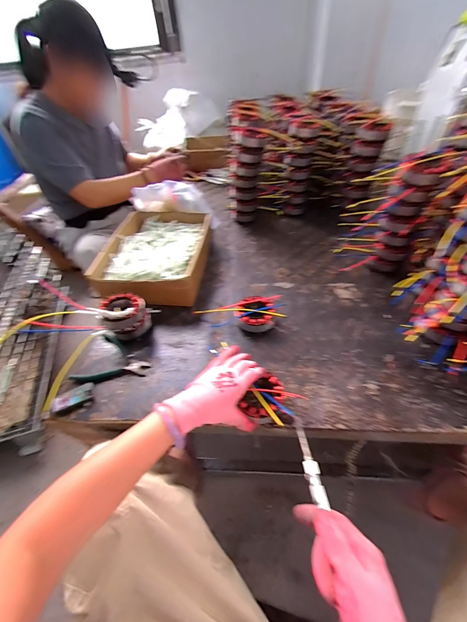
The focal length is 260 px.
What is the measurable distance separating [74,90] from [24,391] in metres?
1.038

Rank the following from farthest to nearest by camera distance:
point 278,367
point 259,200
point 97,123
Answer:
1. point 97,123
2. point 259,200
3. point 278,367

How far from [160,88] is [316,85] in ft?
2.708

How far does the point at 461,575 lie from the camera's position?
452 mm

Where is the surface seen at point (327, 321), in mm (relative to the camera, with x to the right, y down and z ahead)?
(214, 23, 598)

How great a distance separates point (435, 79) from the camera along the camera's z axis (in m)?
0.798

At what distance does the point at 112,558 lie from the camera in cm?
32.4

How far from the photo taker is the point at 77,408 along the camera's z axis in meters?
0.487

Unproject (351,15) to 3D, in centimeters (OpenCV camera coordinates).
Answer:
(49.1, -123.6, 110.2)

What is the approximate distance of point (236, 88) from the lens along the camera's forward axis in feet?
5.365

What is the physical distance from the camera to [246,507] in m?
0.796

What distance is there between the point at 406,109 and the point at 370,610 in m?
1.423

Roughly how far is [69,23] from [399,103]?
113.5 cm

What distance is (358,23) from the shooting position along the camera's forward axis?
111.4 centimetres

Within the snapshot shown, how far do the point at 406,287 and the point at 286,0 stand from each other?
1823 mm

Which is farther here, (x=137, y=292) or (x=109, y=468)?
(x=137, y=292)

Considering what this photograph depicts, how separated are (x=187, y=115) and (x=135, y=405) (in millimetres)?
1401

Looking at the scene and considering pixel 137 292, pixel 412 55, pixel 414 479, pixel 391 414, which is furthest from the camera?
pixel 412 55

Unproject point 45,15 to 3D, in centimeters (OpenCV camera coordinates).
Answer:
(-48.2, -75.8, 67.8)

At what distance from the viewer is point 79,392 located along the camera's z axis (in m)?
0.494

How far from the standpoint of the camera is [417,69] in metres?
1.259

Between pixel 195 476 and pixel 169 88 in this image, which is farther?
pixel 169 88

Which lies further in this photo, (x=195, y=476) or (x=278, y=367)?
(x=195, y=476)
